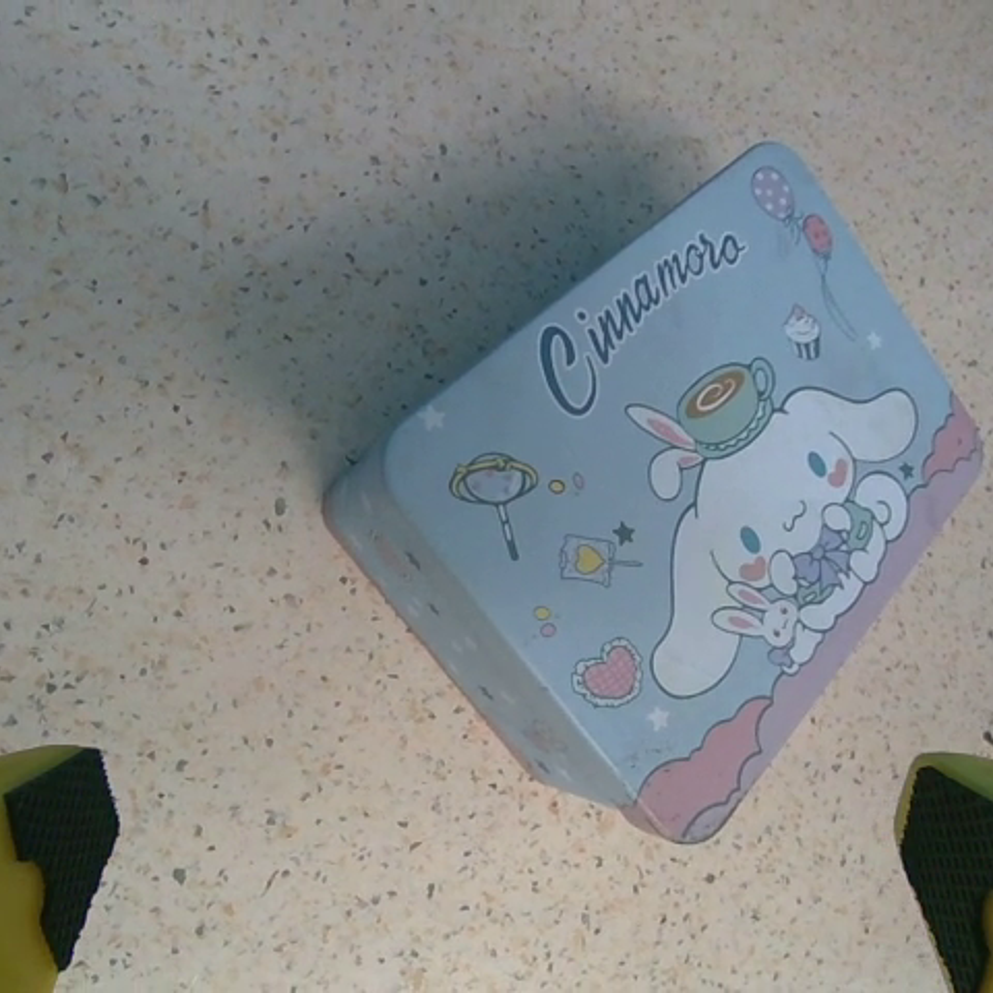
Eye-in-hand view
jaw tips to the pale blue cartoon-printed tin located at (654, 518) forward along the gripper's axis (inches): 5
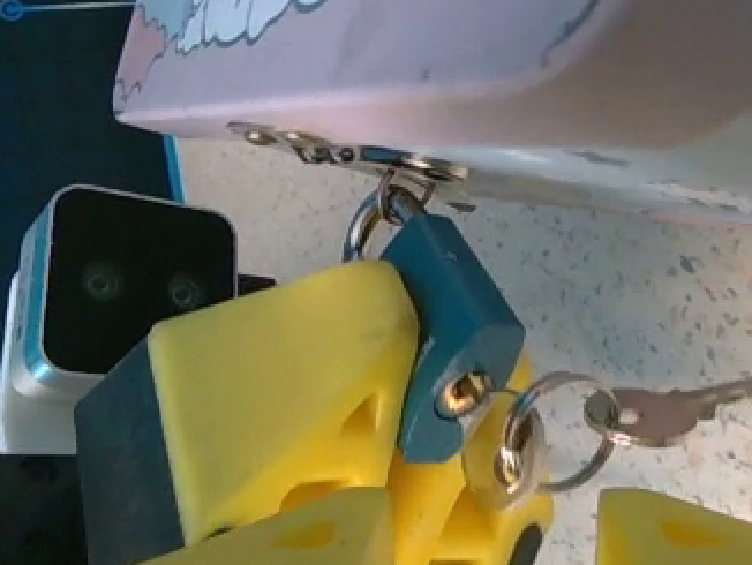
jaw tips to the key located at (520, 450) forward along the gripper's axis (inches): 1
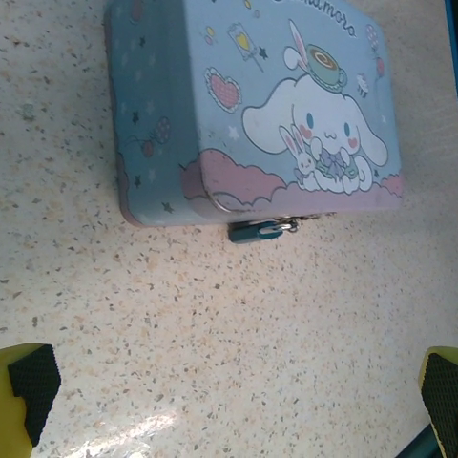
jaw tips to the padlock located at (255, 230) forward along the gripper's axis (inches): 5
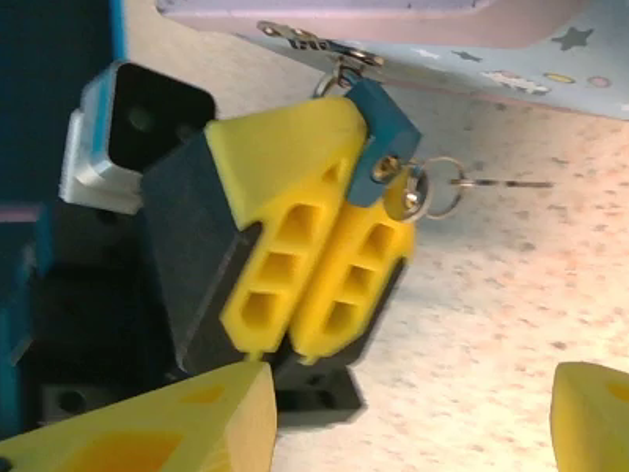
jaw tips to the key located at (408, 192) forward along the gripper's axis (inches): 3
